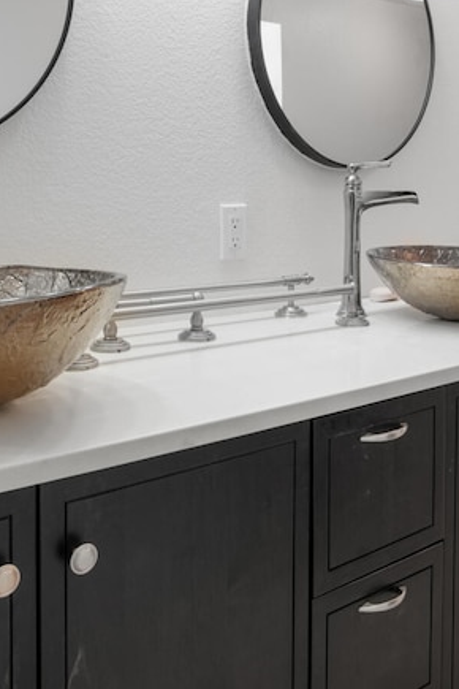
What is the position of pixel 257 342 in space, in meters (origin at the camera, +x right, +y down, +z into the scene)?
(0.05, -0.01, 1.59)

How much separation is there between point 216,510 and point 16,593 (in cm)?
27

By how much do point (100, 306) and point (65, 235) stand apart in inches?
21.2

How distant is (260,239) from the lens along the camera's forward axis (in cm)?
188

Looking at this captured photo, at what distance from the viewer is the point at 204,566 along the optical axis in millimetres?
1128

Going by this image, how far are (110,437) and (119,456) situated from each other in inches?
1.0

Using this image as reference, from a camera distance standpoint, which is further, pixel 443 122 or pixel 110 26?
pixel 443 122

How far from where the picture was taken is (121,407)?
1.15 m

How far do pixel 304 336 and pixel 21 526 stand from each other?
0.81 m

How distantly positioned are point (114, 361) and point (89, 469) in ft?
1.45

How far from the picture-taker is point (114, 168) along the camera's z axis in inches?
63.4

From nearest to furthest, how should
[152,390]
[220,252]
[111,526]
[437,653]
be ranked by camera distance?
[111,526], [152,390], [437,653], [220,252]

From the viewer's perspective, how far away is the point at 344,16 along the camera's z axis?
195cm

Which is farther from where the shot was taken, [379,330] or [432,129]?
[432,129]

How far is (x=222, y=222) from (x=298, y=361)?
0.48 meters

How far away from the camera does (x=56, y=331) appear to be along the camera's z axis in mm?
1005

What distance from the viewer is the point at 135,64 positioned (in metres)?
1.61

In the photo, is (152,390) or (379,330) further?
(379,330)

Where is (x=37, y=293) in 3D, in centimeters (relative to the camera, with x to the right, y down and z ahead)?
(-31, -8, 137)

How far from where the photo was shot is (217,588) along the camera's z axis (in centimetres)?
115

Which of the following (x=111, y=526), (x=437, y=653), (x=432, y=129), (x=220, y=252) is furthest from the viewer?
(x=432, y=129)

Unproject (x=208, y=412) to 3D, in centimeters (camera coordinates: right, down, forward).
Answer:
(-3, 8, 113)

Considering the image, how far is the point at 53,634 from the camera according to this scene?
1.01m
